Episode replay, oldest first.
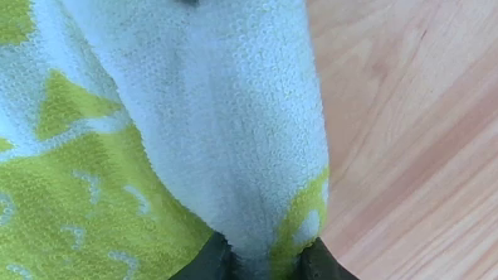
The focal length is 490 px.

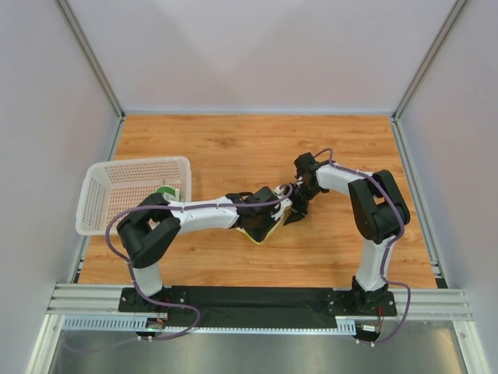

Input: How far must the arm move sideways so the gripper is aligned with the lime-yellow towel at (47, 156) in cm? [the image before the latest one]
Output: 5.7cm to the left
